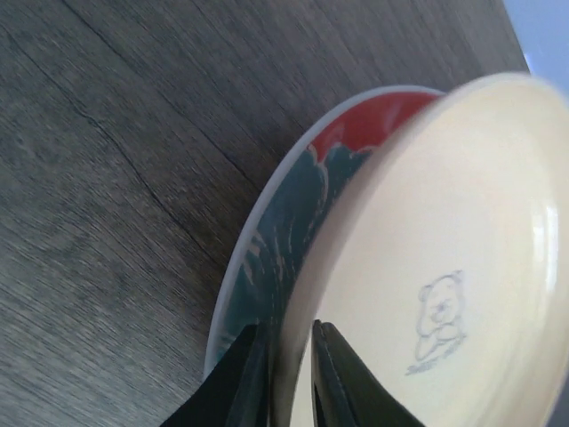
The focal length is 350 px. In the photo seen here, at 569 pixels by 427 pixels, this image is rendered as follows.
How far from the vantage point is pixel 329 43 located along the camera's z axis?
6.60 inches

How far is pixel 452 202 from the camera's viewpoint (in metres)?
0.141

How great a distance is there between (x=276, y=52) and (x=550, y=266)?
0.562ft

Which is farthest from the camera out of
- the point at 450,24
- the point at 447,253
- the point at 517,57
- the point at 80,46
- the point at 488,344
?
the point at 517,57

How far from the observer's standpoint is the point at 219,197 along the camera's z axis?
142mm

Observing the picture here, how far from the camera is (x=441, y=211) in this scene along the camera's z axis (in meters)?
0.139

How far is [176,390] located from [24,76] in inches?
4.80

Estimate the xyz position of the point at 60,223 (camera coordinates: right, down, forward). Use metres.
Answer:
(-0.075, 0.002, 0.114)

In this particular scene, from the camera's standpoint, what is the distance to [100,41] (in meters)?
0.118

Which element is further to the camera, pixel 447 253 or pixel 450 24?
pixel 450 24

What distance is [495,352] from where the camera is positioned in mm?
170

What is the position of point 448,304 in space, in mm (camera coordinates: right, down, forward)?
(70, 38, 150)

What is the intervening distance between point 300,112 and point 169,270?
0.294 feet

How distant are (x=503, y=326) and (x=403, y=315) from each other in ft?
0.227

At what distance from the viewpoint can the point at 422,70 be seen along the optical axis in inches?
8.01

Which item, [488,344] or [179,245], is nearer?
[179,245]

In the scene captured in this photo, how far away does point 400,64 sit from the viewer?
19.3cm
